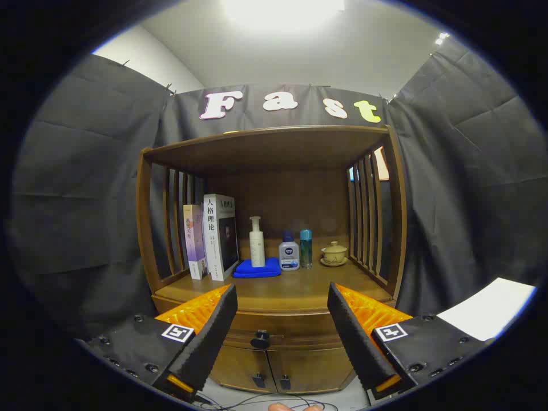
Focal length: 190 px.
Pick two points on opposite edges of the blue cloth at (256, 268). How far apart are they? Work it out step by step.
Real size ≈ 12.3 cm
Opposite edges: (234, 270), (279, 266)
Size in the image = √((279 − 234)² + (270 − 266)²) = 45 px
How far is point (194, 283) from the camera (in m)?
0.401
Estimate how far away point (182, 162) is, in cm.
41.4
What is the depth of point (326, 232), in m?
0.625
